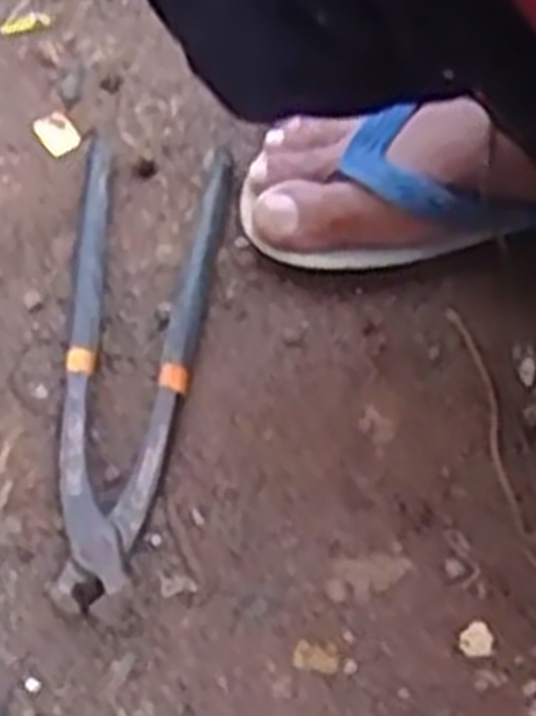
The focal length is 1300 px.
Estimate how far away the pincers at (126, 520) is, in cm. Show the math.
Endpoints: (108, 148), (52, 598)
Physical size ≈ 19.9 cm
Apparent size = √((108 - 52)² + (598 - 148)²) = 453 px
Distance from the camera = focal length · physical size / apparent size = 1300 · 19.9 / 453 = 57.1 cm
